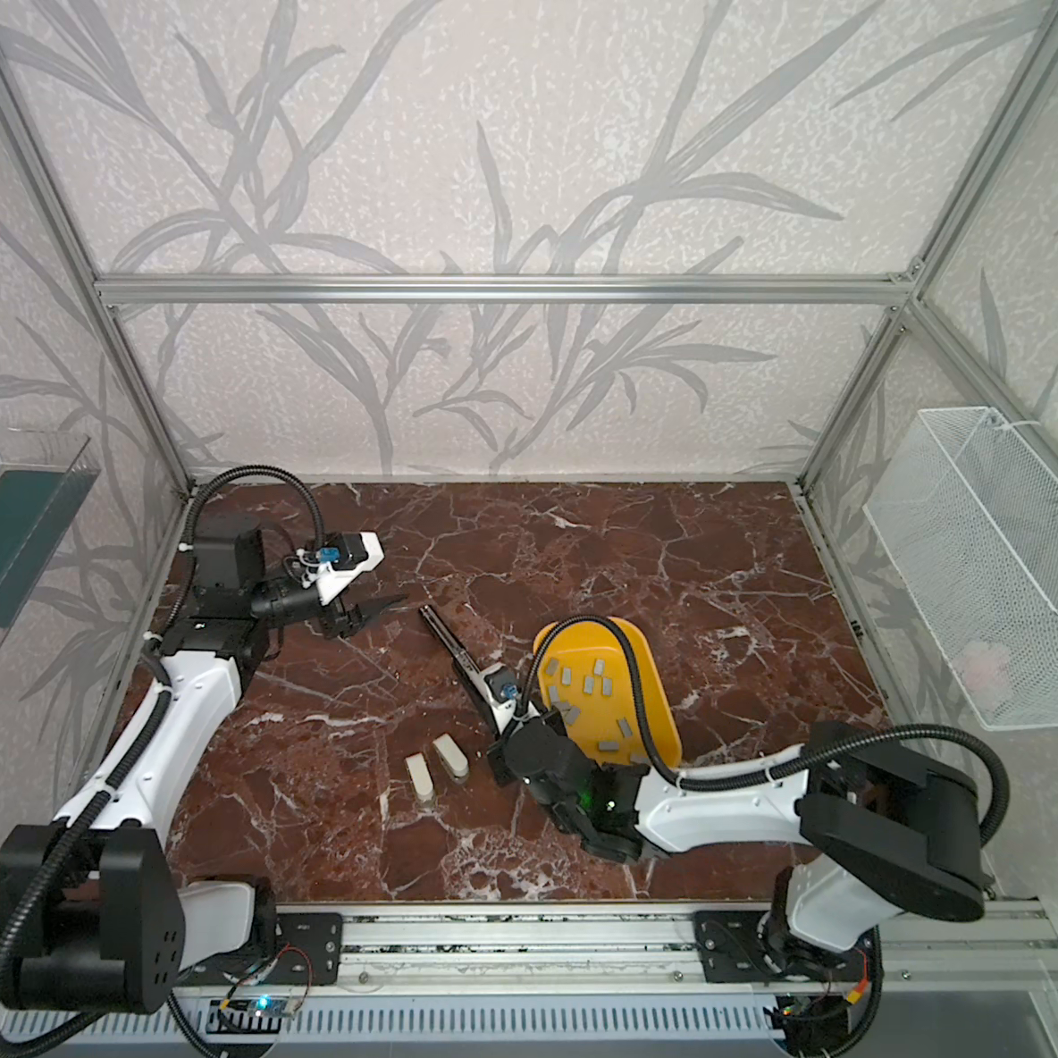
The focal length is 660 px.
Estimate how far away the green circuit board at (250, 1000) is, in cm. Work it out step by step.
Endpoints: (210, 999), (289, 1001)
Actual size ≈ 8.4 cm
Size in pixels = sqrt((289 - 210)^2 + (1001 - 999)^2) = 79 px
Distance = focal length * actual size / size in pixels = 660 * 8.4 / 79 = 70.2 cm
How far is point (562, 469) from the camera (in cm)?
127.1
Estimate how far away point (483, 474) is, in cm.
127.0
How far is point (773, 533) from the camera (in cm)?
116.9
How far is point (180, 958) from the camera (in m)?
0.459
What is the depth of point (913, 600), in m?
0.835
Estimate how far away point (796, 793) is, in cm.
48.4
